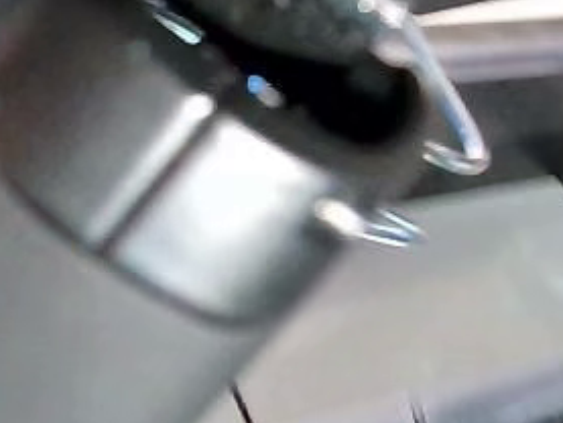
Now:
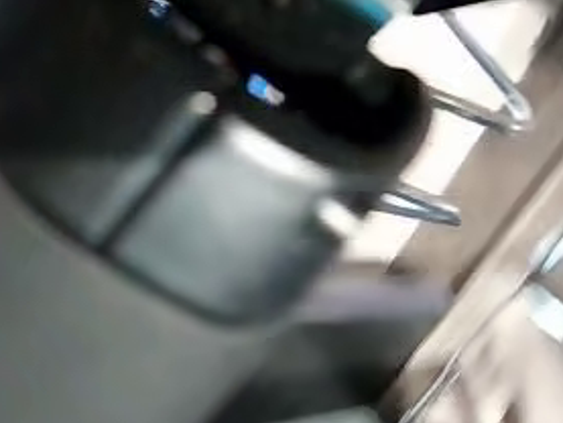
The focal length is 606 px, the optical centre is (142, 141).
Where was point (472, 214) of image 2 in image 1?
out of view
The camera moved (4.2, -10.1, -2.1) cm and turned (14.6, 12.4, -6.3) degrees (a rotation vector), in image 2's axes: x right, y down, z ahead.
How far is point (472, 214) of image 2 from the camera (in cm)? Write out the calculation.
Same point in image 1: out of view, so can't triangulate
Depth by eye: about 115.6 cm
